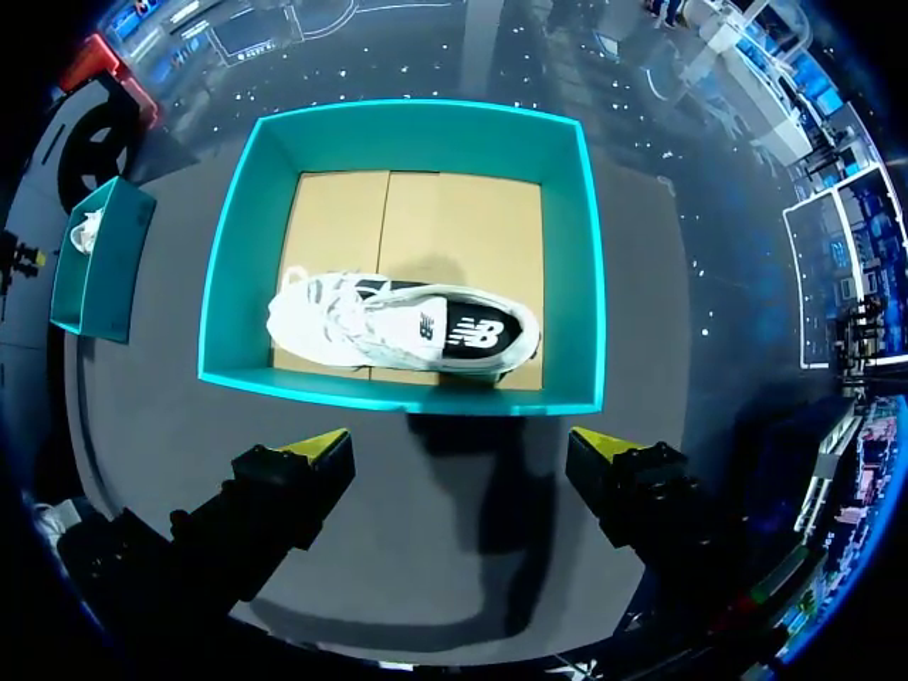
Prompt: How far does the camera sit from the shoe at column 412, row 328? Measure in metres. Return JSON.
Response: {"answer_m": 0.262}

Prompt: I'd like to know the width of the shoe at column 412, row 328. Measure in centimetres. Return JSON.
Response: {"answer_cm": 7.8}

